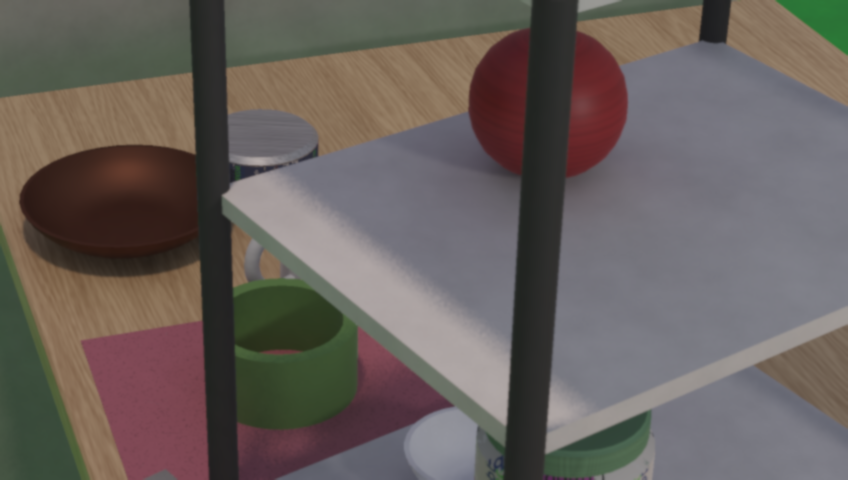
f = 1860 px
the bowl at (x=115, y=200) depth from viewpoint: 1.33 meters.
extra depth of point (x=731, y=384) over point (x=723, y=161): 0.17 meters.
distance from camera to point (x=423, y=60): 1.56 meters.
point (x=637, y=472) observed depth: 0.84 meters.
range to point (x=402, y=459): 1.07 meters.
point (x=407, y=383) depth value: 1.15 meters.
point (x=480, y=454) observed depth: 0.85 meters.
